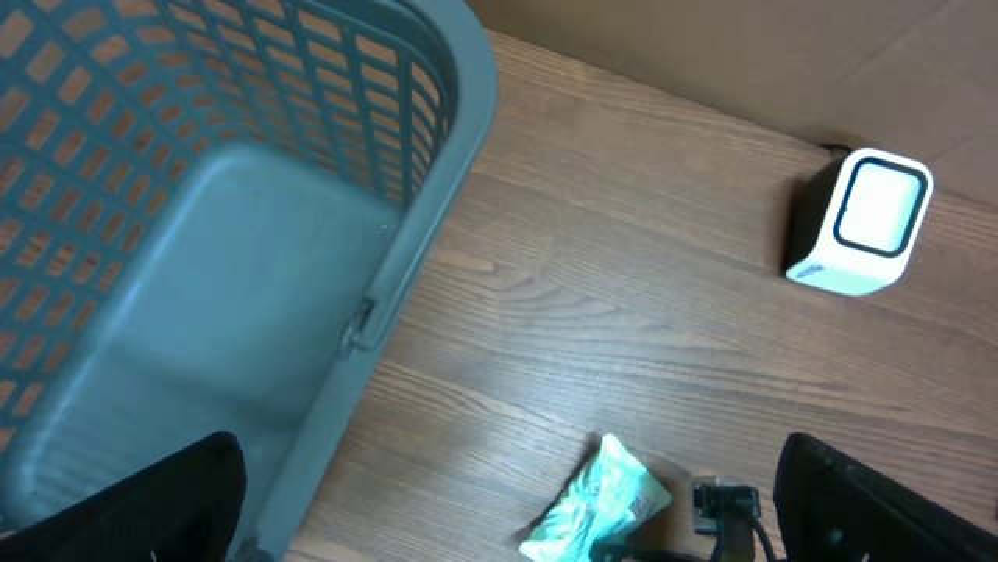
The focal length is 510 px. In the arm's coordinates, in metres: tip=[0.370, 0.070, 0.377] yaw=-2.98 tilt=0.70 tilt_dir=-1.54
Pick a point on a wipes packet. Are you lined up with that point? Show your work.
Wipes packet: pixel (615, 494)
Where the gripper would land if lowered vertically: (451, 418)
Error right in the picture ≈ 0.142 m
Error up in the picture ≈ -0.061 m
Picture right, in the arm's axes = (cos(yaw), sin(yaw)) = (cos(-2.98), sin(-2.98)) = (-0.987, -0.161)
Picture up, in the arm's axes = (-sin(yaw), cos(yaw)) = (0.161, -0.987)
Move = error right × picture right + error up × picture up = 0.142 × (-0.987, -0.161) + (-0.061) × (0.161, -0.987) = (-0.150, 0.037) m
Goal = tip + move = (0.370, 0.070) + (-0.150, 0.037) = (0.220, 0.107) m
Distance to move = √((-0.150)² + 0.037²) = 0.154 m
Lined up (within 0.02 m)? 0.154 ≥ 0.02, so no
